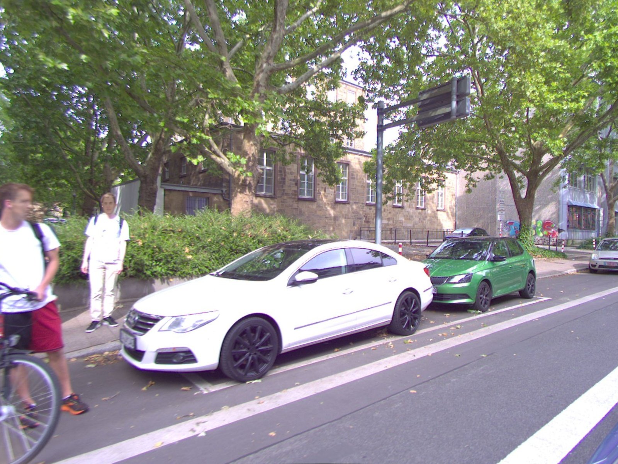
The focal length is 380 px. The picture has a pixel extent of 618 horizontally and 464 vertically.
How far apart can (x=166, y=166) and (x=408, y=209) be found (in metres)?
22.3

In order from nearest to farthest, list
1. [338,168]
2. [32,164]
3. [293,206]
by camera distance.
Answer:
[338,168] < [293,206] < [32,164]

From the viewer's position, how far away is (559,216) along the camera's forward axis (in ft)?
111

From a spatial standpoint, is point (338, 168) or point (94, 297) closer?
point (94, 297)

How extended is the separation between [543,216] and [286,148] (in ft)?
84.5

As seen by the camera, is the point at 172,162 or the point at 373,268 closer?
the point at 373,268

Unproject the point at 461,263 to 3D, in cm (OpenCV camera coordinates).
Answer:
(303, 60, 750)

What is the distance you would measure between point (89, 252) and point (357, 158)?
2789 centimetres

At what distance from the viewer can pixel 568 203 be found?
3329cm

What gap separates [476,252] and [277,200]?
19.3m

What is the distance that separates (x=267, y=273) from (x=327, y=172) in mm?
20595

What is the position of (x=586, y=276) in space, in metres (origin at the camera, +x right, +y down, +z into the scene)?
(9.94, 1.52, 13.30)

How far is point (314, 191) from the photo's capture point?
2938cm

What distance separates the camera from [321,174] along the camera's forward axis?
29606mm

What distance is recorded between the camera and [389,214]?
113 feet

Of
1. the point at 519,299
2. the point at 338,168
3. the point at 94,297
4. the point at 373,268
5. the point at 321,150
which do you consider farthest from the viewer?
the point at 338,168

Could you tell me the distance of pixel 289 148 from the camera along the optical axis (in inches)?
1093

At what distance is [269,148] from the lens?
2684 cm

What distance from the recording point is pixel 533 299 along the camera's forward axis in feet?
27.7

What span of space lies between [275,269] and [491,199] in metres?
39.4

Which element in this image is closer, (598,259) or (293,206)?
(598,259)

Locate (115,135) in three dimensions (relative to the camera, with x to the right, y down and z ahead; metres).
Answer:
(-8.08, -3.88, 16.39)

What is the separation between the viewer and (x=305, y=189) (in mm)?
28868
